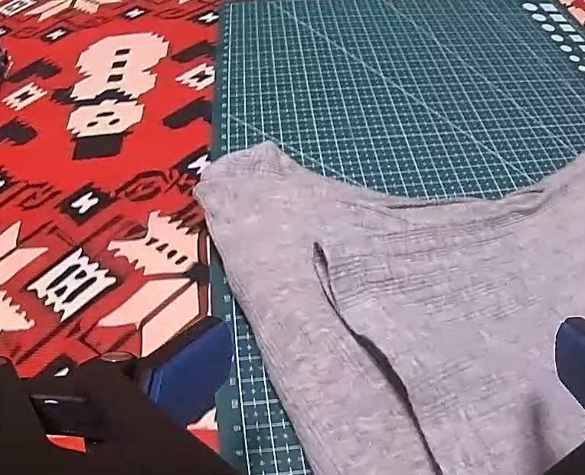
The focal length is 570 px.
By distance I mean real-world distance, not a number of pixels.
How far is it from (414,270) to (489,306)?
3.6 cm

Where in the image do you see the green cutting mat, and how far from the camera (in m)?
(398, 87), 0.354 m

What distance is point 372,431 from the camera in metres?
0.195

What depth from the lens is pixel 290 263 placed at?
0.794ft

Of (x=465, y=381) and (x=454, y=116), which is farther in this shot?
(x=454, y=116)

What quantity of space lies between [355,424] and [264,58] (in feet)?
0.875

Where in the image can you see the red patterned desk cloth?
[92, 194]

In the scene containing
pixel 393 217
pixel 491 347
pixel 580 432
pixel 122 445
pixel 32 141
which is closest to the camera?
pixel 122 445

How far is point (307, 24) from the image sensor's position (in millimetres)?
414

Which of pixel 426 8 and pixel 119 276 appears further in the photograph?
pixel 426 8

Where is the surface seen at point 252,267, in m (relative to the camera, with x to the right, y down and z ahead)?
(-0.017, 0.013, 0.243)

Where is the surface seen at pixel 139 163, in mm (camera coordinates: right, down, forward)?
(-87, -40, 314)

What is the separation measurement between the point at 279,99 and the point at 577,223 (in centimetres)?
19.2

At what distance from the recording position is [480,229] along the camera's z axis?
0.840ft

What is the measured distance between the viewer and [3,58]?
38.3 centimetres

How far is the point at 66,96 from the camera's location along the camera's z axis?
0.361 metres

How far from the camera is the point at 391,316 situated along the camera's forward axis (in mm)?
224

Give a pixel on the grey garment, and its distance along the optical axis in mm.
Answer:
(475, 263), 244 mm

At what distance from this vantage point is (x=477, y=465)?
0.585 feet

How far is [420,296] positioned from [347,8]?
0.287 m
